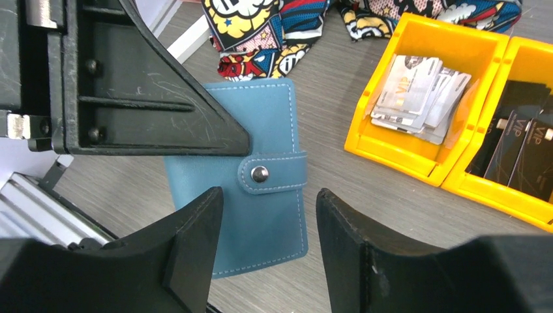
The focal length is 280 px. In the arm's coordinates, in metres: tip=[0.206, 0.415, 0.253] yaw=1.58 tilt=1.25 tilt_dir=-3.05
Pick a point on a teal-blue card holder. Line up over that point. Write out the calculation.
Teal-blue card holder: pixel (260, 147)
Spot straight below the gripper: (268, 194)
Gap right in the image ≈ -0.003 m
Gap up in the image ≈ 0.026 m
Image right, in the arm's axes = (cos(yaw), sin(yaw)) = (cos(1.58), sin(1.58)) = (-0.009, 1.000)
Image up, in the arm's axes = (-sin(yaw), cos(yaw)) = (-1.000, -0.009)
Move = gap right * image right + gap up * image up = -0.003 * (-0.009, 1.000) + 0.026 * (-1.000, -0.009) = (-0.026, -0.003) m
Target = tip + move = (0.206, 0.415) + (-0.026, -0.003) = (0.180, 0.412) m
Distance to move = sqrt((-0.026)^2 + (-0.003)^2) = 0.026 m
Lined up before moving (within 0.02 m)? 0.026 >= 0.02, so no
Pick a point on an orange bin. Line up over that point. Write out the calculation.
Orange bin: pixel (391, 154)
Spot straight below the gripper: (268, 194)
Gap right in the image ≈ 0.106 m
Gap up in the image ≈ 0.090 m
Image right, in the arm's axes = (cos(yaw), sin(yaw)) = (cos(1.58), sin(1.58)) = (-0.009, 1.000)
Image up, in the arm's axes = (-sin(yaw), cos(yaw)) = (-1.000, -0.009)
Move = gap right * image right + gap up * image up = 0.106 * (-0.009, 1.000) + 0.090 * (-1.000, -0.009) = (-0.091, 0.105) m
Target = tip + move = (0.206, 0.415) + (-0.091, 0.105) = (0.115, 0.520) m
Distance to move = sqrt((-0.091)^2 + 0.105^2) = 0.139 m
Lined up before moving (within 0.02 m)? 0.139 >= 0.02, so no
